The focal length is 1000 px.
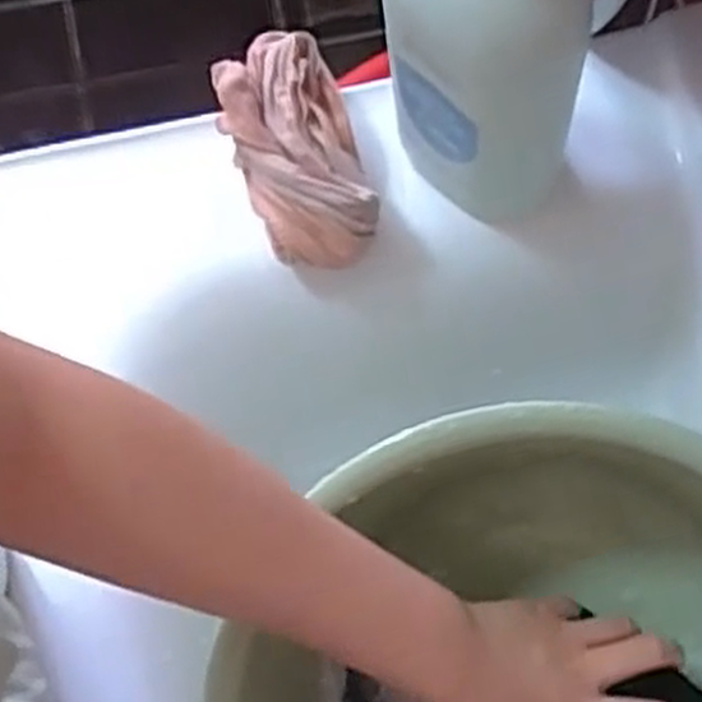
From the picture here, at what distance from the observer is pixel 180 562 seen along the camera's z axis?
1.195ft

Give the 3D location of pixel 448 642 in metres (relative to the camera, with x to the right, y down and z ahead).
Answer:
(0.043, 0.128, 0.428)

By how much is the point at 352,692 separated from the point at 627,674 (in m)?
0.150

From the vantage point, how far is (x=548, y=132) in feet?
1.585

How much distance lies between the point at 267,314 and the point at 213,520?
0.203 metres

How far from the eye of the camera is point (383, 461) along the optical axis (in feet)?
1.416

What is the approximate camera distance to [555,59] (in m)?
0.405

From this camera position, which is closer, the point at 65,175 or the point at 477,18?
the point at 477,18

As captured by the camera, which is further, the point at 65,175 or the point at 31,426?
the point at 65,175

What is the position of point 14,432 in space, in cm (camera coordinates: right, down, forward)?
(-10.1, 2.6, 31.9)

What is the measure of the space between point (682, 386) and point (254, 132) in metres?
0.258

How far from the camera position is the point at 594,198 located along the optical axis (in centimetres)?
51.3

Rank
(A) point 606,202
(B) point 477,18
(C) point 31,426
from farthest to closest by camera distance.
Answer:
(A) point 606,202
(B) point 477,18
(C) point 31,426

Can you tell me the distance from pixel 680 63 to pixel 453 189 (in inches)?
5.38

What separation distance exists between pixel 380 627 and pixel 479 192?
0.743ft

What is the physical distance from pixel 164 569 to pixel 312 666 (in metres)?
0.226

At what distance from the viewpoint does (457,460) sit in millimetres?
513

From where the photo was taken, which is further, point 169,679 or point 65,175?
point 65,175

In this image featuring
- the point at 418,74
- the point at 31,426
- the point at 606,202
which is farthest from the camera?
the point at 606,202

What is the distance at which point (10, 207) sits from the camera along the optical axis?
570mm

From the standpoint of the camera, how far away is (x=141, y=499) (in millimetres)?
343

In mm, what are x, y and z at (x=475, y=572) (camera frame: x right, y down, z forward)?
(72, 128, 563)

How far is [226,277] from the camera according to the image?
0.534m
